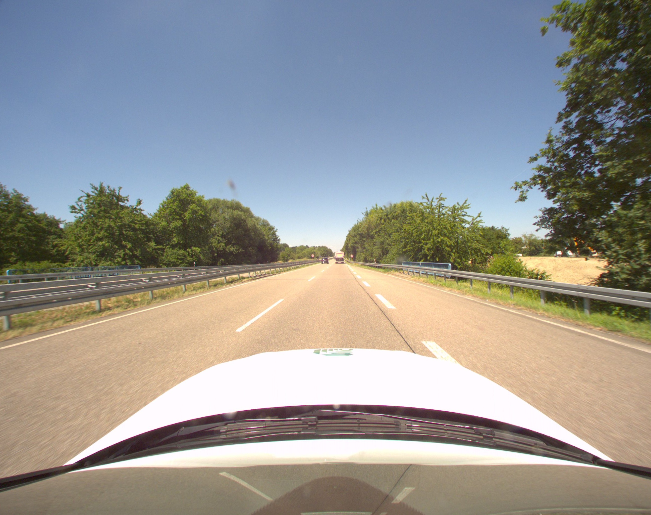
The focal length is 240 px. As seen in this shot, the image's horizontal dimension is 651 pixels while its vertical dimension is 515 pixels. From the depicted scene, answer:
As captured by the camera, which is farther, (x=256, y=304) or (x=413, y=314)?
(x=256, y=304)

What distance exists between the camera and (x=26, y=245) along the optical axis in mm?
35324

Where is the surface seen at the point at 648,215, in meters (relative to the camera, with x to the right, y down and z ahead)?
(8.21, -1.02, 6.27)

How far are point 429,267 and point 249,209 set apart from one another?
168 ft

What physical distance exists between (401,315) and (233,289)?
930cm

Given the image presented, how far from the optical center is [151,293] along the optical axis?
9.41 m

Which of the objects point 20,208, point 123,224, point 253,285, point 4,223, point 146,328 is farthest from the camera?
point 20,208

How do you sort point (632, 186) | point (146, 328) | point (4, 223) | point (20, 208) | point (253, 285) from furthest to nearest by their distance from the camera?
point (20, 208) > point (4, 223) > point (253, 285) > point (632, 186) > point (146, 328)

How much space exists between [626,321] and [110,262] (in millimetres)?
39157

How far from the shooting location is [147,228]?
113 feet

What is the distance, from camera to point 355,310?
7181 mm

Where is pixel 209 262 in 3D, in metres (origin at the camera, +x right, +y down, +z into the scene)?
(-23.83, 1.23, 47.99)

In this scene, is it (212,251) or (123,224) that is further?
(212,251)

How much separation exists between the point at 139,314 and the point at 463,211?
27243 millimetres

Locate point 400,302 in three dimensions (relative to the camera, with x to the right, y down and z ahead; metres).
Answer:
(2.46, 1.59, 8.49)

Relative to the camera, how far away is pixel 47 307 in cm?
584

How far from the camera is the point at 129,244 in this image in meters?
29.3

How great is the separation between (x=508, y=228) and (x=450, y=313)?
30.6 m

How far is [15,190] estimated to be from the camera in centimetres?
3542

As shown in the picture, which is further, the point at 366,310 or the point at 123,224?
the point at 123,224

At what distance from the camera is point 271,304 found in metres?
8.21

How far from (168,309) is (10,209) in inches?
1930

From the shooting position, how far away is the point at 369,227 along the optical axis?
40736mm
